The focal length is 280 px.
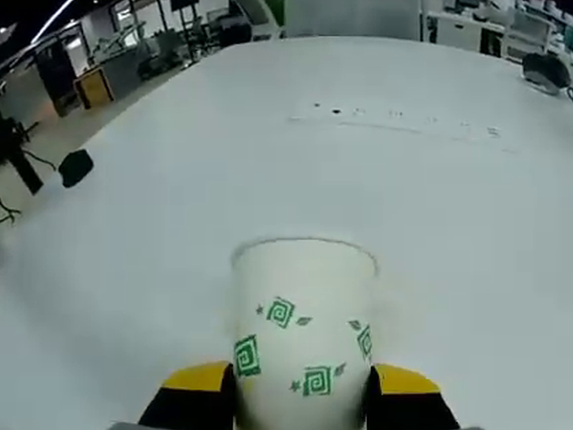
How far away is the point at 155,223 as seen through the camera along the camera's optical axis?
247mm

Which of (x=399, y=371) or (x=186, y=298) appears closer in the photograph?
(x=399, y=371)

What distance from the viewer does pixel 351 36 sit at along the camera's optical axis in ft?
2.473

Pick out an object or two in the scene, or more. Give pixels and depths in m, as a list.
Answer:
- white counter [498,235]: 0.176 m

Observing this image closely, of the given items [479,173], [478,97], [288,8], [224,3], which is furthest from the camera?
[224,3]

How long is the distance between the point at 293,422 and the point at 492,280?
0.161 metres

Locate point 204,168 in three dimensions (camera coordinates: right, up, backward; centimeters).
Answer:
(-9.0, 5.2, -29.8)

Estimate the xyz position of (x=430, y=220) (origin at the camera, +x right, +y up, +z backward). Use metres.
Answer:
(0.111, -0.003, -0.198)

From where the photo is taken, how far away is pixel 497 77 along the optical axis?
44.7 cm

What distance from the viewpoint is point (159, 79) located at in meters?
3.906

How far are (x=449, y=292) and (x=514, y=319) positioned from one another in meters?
0.053

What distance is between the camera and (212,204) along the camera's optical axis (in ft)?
0.822

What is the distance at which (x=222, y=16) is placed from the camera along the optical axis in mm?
3544

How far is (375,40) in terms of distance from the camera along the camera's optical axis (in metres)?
0.690

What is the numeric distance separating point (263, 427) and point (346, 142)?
271 millimetres

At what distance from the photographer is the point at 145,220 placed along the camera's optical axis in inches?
9.93

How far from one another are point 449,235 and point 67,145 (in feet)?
13.511

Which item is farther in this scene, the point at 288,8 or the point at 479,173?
the point at 288,8
